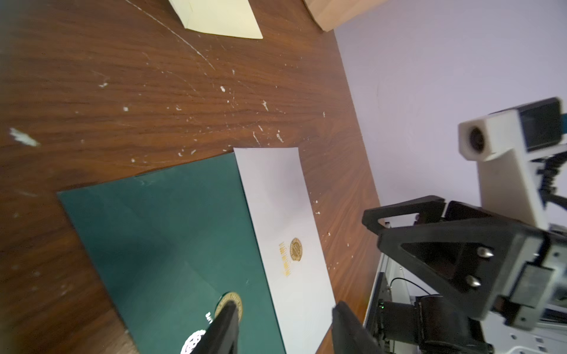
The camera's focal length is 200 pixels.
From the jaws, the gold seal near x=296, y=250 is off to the right as seen in the photo.
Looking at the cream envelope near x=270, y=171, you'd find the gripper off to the right in this shot.
